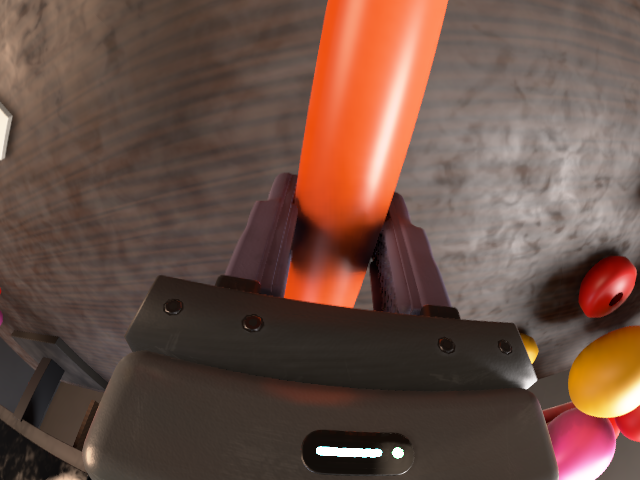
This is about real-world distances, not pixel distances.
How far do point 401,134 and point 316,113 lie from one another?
0.029m

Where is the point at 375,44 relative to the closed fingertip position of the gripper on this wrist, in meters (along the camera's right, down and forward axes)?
(0.008, -0.039, -0.077)

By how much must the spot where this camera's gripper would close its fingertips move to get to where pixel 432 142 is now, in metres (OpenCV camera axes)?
(0.092, -0.070, 0.102)

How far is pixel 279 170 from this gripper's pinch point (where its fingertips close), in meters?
0.144

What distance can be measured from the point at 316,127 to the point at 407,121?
0.099 ft

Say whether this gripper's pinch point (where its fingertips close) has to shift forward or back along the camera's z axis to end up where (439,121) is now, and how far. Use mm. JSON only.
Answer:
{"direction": "forward", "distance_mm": 90}

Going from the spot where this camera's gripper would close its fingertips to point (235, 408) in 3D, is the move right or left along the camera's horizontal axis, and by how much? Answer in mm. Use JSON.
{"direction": "left", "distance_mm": 22}

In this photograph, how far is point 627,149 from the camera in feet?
0.733

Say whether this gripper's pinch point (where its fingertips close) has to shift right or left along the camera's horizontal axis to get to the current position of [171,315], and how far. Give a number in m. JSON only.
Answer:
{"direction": "left", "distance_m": 0.039}

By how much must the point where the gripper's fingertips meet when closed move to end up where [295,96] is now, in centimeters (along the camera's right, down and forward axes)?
(-2.8, -10.3, 8.5)

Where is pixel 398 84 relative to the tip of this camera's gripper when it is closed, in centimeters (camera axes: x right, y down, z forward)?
(1.5, -3.0, -7.0)

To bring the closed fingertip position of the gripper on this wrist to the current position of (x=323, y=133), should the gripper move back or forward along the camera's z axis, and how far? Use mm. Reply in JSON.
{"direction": "back", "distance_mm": 55}

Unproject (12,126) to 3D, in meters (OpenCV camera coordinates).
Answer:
(-0.402, -0.148, 0.240)

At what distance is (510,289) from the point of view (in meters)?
0.359

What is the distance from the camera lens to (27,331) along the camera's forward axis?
571 mm

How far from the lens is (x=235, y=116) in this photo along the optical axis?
24.9 cm

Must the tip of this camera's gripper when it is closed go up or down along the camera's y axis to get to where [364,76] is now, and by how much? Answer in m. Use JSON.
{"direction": "up", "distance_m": 0.031}

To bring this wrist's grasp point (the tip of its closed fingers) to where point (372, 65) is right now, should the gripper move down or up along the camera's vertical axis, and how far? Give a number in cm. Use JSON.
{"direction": "up", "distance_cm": 3.4}

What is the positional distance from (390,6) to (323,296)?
11.5 centimetres

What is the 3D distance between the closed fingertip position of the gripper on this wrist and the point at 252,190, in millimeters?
162
